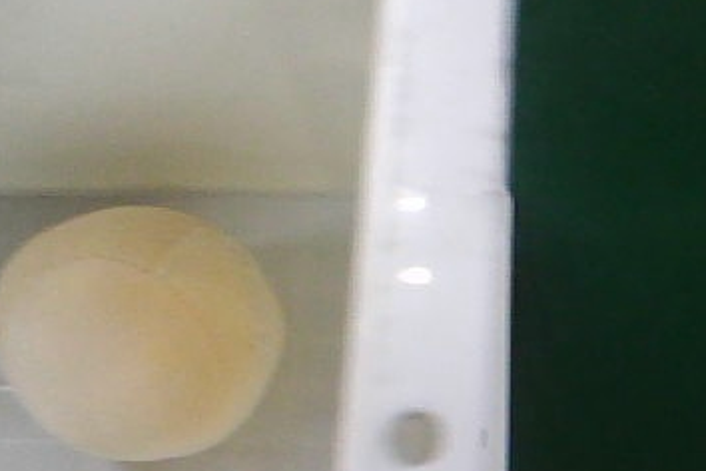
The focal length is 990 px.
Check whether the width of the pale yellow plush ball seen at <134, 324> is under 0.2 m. Yes
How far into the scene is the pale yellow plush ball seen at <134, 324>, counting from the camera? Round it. 0.27 m
